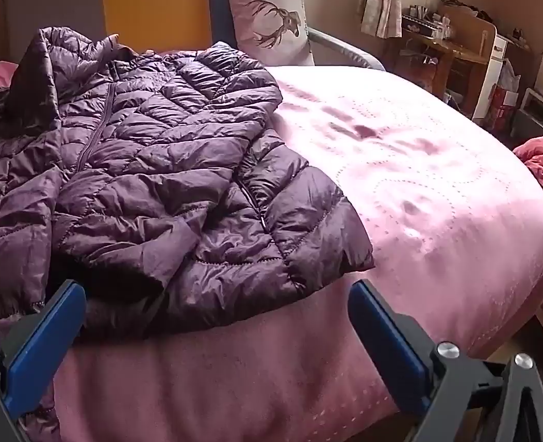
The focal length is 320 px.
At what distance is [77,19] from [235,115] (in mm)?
923

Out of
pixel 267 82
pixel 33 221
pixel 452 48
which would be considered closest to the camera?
pixel 33 221

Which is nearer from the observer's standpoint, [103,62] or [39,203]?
[39,203]

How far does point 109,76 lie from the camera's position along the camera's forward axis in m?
0.47

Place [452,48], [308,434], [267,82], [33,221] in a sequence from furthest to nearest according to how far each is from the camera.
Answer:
[452,48]
[267,82]
[308,434]
[33,221]

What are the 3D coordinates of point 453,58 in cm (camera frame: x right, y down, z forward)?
(106.5, -85.3, 139.9)

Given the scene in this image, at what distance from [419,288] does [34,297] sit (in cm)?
29.5

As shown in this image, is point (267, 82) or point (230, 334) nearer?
point (230, 334)

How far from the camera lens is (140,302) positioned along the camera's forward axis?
17.6cm

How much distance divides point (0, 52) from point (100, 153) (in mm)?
1321

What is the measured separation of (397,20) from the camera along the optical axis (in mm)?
1368

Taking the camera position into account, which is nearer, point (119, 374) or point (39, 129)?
point (119, 374)

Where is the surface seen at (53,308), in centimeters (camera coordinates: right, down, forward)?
(-6.9, 3.0, 8.3)

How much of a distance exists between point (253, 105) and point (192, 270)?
261 mm

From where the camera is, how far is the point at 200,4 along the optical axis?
36.87 inches

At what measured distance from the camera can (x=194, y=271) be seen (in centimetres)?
19.8

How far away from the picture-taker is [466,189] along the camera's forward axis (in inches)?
14.21

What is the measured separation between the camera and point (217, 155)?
28.0 cm

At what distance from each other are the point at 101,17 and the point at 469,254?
3.896 feet

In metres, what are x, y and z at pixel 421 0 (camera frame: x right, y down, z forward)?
(1.093, -1.415, 1.586)

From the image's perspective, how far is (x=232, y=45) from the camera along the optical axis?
1.05 metres

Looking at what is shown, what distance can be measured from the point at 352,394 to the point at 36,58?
470mm

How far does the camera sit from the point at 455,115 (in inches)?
21.80
